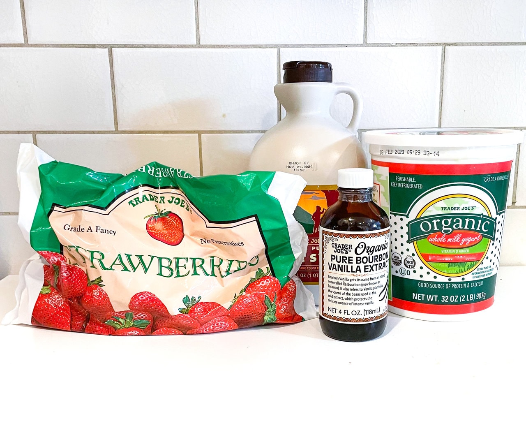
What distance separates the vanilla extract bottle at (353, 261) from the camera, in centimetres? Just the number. 48.6
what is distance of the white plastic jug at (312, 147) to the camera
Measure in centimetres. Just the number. 53.6
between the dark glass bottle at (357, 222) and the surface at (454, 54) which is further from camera surface at (454, 54)
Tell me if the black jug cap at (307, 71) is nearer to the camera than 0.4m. no
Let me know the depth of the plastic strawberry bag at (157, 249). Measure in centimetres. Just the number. 52.7
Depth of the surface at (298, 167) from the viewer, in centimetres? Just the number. 53.6
